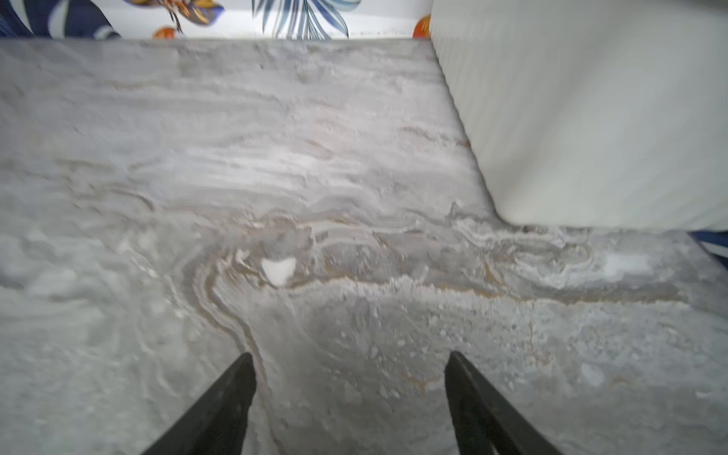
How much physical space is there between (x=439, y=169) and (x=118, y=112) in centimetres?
29.6

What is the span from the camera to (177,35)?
368 mm

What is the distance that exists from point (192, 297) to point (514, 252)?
205mm

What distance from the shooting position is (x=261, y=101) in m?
0.26

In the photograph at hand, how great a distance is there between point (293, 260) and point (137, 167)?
151 millimetres

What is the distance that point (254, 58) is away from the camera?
0.989 feet

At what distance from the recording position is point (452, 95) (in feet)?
0.84

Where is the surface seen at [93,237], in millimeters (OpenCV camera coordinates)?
(-168, 9, 165)

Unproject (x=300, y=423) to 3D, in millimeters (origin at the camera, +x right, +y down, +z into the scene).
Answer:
(-24, 86, 117)

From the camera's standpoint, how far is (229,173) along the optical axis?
7.87 inches

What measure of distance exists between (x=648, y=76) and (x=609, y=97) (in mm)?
11

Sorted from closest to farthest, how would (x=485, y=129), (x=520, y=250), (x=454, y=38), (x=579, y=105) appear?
(x=579, y=105) < (x=520, y=250) < (x=485, y=129) < (x=454, y=38)

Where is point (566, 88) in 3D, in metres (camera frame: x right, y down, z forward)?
(0.100, -0.059, 0.119)

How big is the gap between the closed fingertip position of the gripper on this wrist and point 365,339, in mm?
44

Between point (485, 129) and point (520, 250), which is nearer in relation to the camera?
point (520, 250)

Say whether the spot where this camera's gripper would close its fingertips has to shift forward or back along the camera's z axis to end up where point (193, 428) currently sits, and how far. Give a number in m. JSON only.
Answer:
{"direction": "back", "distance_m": 0.033}

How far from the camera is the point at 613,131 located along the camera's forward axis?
116mm

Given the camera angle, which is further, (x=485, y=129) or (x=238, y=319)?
(x=485, y=129)

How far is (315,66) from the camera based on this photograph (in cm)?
29.6

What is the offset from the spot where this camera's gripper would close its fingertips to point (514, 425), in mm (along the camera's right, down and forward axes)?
(39, -5, -34)

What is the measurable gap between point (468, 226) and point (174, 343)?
191 mm

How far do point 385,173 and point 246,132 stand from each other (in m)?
0.13

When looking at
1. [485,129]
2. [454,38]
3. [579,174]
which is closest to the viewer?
[579,174]

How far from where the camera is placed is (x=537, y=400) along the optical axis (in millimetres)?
126

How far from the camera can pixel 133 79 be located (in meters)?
0.27

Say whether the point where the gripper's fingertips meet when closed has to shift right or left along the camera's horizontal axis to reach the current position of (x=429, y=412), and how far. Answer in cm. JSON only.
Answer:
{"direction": "right", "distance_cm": 3.6}

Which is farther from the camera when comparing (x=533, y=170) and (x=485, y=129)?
(x=485, y=129)
